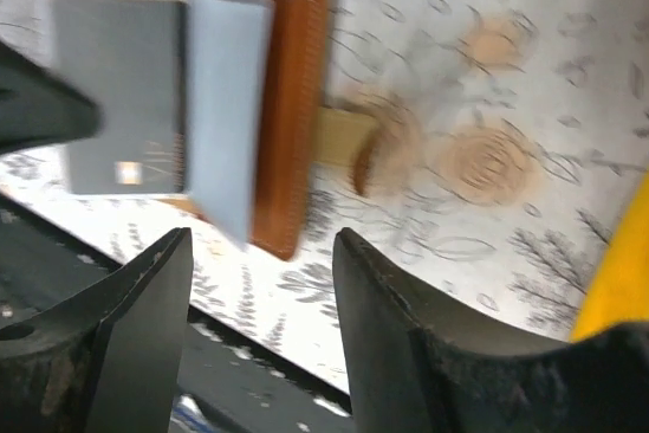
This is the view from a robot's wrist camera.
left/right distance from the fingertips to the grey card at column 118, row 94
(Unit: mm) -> 62 mm left
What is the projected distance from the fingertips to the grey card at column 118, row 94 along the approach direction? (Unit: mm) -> 87 mm
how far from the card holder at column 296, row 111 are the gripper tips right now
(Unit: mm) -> 61 mm
